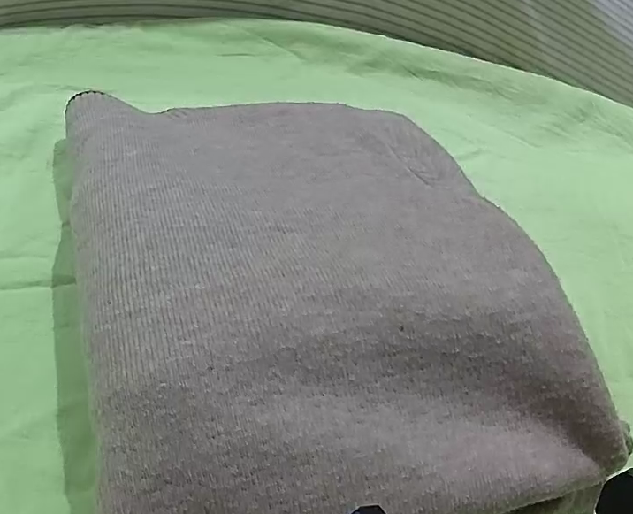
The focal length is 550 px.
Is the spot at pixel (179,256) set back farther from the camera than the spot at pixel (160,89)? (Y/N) N.
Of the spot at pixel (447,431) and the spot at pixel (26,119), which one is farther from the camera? The spot at pixel (26,119).
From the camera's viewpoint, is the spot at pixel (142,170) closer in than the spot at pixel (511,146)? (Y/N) Y.
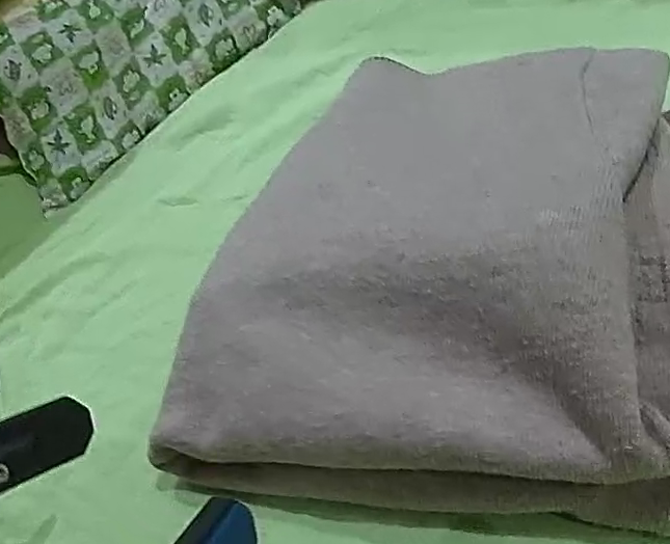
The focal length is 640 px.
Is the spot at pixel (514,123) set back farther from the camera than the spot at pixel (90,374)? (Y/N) N.
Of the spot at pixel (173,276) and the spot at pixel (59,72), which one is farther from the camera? The spot at pixel (59,72).
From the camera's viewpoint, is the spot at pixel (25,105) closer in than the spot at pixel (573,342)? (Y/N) N.
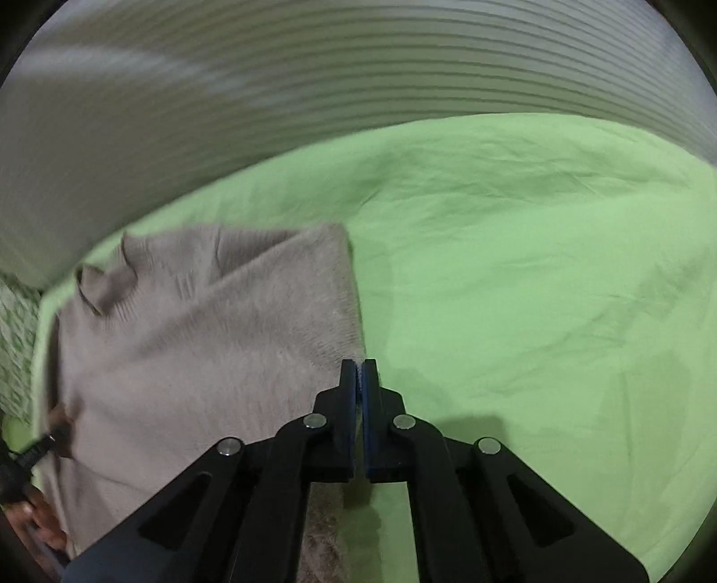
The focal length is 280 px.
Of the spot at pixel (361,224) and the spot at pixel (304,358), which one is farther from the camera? The spot at pixel (361,224).
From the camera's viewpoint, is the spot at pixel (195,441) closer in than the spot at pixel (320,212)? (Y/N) Y.
